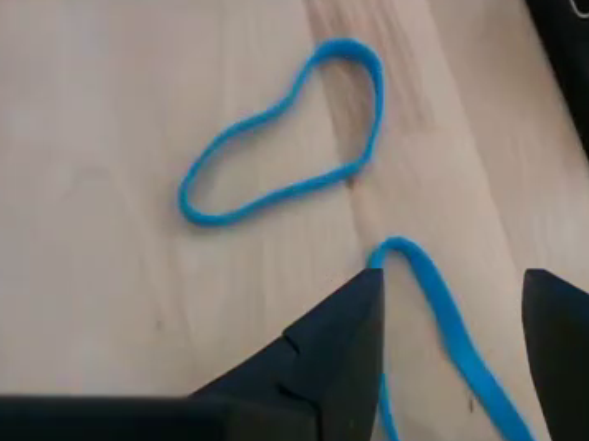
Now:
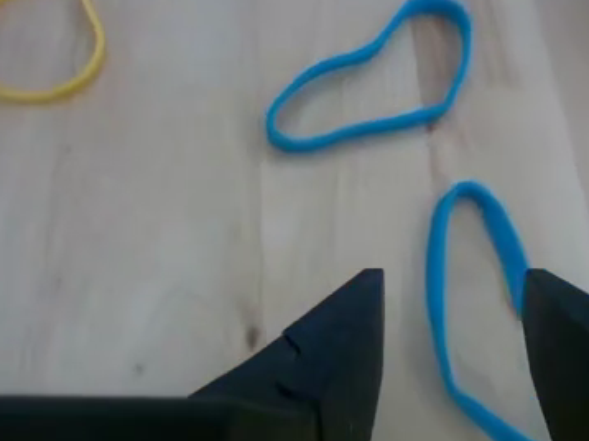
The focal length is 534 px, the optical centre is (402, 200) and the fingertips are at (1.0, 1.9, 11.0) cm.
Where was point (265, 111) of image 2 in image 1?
[177, 185]
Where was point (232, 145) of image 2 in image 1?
[143, 227]
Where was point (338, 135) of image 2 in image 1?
[258, 202]
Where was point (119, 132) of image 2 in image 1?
[6, 228]
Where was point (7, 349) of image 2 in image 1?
out of view
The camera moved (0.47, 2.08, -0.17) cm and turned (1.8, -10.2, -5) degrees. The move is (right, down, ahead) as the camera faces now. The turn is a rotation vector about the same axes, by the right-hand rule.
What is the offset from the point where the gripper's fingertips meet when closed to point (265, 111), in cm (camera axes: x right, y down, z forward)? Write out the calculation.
Same point in image 1: (177, 185)
Lens distortion: small
With the camera's turn undone = (177, 185) rotated by (-1.8, 10.2, 5) degrees = (283, 188)
Shift in y = 188 - 111 = 77 px
Pixels from centre = 188 - 200 = -12 px
Depth = (focal length * move down - pixels from centre * move ahead) / shift = (534 * 2.08 - (-12) * (-0.17)) / 77 = (1110.72 - 2.04) / 77 = 1108.68 / 77 = 14.4 cm
Right of the camera = (x - centre x) * depth / focal length = (265 - 402) * 14.4 / 534 = -3.7 cm
Down from the camera = (y - centre y) * depth / focal length = (111 - 200) * 14.4 / 534 = -2.4 cm
From the fingertips = (right, down, depth) - fingertips = (-3.7, -2.4, 14.4) - (1.0, 1.9, 11.0) = (-4.7, -4.3, 3.4) cm
Between the fingers? no
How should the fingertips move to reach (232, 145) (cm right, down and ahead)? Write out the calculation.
Same point in image 1: (143, 227)
Lens distortion: small
With the camera's turn undone = (143, 227) rotated by (-1.8, 10.2, 5) degrees = (250, 224)
Shift in y = 224 - 145 = 79 px
Pixels from centre = 224 - 200 = 24 px
Depth = (focal length * move down - pixels from centre * move ahead) / shift = (534 * 2.08 - 24 * (-0.17)) / 79 = (1110.72 - (-4.08)) / 79 = 1114.8 / 79 = 14.1 cm
Right of the camera = (x - centre x) * depth / focal length = (232 - 402) * 14.1 / 534 = -4.5 cm
Down from the camera = (y - centre y) * depth / focal length = (145 - 200) * 14.1 / 534 = -1.5 cm
From the fingertips = (right, down, depth) - fingertips = (-4.5, -1.5, 14.1) - (1.0, 1.9, 11.0) = (-5.5, -3.4, 3.1) cm
Between the fingers? no
